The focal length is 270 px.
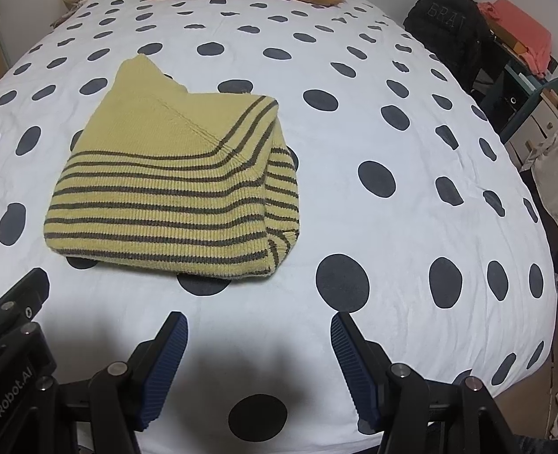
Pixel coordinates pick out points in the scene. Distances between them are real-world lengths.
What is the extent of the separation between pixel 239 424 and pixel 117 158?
0.997 ft

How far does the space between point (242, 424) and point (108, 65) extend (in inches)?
26.61

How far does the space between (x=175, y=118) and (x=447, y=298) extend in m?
0.397

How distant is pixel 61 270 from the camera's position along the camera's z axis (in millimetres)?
225

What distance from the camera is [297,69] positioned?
0.475m

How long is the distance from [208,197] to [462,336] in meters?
0.349

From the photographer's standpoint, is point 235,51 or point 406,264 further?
point 235,51

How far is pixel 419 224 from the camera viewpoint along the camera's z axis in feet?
1.098

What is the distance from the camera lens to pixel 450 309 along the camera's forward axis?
11.03 inches

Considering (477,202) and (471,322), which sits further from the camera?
(477,202)

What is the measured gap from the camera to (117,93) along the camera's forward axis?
0.304 m

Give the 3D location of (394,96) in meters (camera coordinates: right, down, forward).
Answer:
(0.256, -0.289, 0.507)

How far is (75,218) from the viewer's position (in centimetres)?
21.5

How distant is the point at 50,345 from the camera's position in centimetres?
18.5

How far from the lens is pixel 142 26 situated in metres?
0.544

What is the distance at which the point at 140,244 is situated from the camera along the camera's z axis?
0.724 feet

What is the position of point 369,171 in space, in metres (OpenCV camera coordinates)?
(0.129, -0.080, 0.366)

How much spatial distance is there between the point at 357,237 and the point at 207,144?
197 millimetres

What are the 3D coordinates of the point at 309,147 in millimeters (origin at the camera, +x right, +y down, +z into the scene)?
(43, -111, 365)

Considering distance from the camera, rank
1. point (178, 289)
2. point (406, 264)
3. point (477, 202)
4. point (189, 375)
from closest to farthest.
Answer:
1. point (189, 375)
2. point (178, 289)
3. point (406, 264)
4. point (477, 202)

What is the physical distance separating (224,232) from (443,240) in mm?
292

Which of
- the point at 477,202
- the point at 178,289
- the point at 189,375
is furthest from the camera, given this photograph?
the point at 477,202

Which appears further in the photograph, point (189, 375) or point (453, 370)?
point (453, 370)
